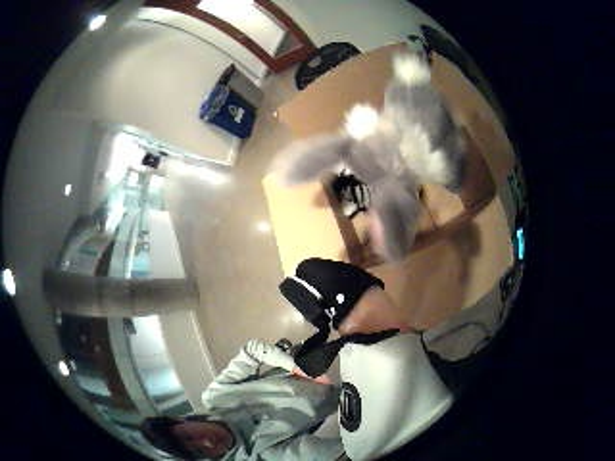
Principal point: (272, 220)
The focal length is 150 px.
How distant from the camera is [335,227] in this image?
0.209 metres

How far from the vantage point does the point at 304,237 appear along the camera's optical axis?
226 mm

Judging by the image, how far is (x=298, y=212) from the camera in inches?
9.43

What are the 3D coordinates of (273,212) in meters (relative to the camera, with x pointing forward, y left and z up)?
(0.260, -0.002, 0.014)

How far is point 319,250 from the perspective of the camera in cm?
21.0

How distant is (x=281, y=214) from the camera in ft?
0.828

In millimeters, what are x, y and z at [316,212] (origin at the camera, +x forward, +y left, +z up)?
(227, -68, 13)

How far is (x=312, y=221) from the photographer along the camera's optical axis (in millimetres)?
226

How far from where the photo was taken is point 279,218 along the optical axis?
25.2cm

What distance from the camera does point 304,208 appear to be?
0.237 meters

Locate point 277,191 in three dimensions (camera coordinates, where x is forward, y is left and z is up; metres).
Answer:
(0.267, -0.009, 0.053)

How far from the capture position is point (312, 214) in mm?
229
